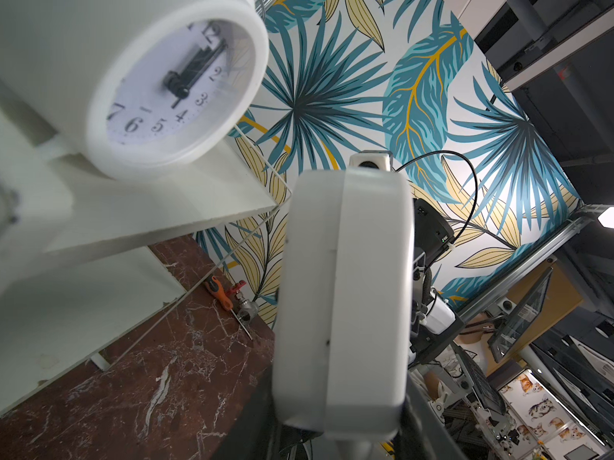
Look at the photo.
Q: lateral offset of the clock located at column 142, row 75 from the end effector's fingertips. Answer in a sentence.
My estimate is 7.1 cm left.
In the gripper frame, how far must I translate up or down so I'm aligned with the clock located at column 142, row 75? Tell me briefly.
9.2 cm up in the wrist view.
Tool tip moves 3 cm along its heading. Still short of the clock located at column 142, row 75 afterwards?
yes
